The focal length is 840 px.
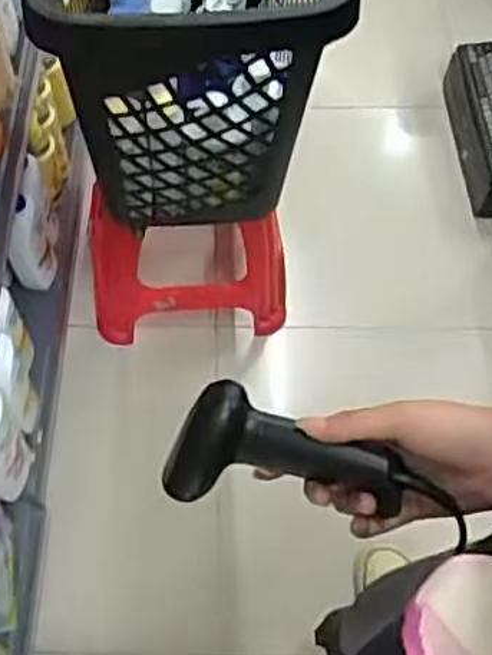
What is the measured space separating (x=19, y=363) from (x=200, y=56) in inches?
23.49

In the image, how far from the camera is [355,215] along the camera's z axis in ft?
5.825

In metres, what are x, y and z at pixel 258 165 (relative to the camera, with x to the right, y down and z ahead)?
(0.017, -0.220, 1.121)

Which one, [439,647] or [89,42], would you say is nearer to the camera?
[439,647]

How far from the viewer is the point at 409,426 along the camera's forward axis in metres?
0.542

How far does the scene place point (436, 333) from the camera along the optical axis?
5.679 feet

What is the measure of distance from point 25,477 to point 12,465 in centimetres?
7.6

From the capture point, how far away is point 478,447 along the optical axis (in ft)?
1.762

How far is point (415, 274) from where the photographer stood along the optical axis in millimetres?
1741

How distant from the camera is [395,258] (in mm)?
1738

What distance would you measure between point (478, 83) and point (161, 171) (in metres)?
1.059

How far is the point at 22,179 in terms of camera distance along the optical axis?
1358 millimetres

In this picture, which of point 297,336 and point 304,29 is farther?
point 297,336

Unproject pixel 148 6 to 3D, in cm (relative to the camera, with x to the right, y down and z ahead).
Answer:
(-13.8, -46.0, 115.3)

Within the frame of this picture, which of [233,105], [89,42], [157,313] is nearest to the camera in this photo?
[89,42]

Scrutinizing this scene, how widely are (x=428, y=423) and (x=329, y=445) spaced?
62mm

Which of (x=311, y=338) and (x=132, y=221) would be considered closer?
(x=132, y=221)

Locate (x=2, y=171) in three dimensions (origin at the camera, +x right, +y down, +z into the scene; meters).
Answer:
(-0.380, -0.243, 1.262)

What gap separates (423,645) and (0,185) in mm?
1019

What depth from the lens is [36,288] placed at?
1.475 meters

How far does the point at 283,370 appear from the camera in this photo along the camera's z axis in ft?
5.612

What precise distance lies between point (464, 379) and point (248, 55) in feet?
3.466

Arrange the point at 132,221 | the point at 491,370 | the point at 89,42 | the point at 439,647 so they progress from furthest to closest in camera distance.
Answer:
the point at 491,370 > the point at 132,221 > the point at 89,42 > the point at 439,647
